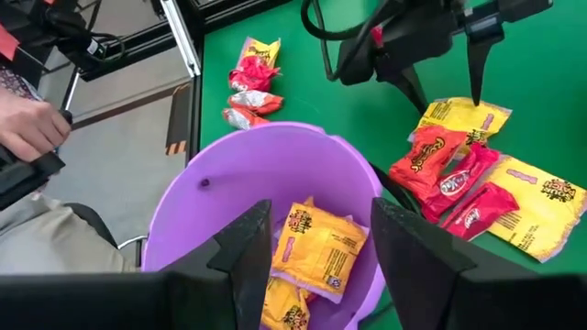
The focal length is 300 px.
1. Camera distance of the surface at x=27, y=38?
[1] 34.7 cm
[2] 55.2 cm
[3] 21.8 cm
[2]
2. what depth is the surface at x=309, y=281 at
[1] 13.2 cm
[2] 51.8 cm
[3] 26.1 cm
[3]
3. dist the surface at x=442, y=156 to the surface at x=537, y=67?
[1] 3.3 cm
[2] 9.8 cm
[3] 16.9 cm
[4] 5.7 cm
[3]
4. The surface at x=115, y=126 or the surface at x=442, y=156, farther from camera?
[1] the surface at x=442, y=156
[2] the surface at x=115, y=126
[2]
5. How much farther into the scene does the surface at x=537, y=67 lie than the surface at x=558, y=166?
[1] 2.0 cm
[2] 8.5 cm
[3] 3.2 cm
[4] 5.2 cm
[4]
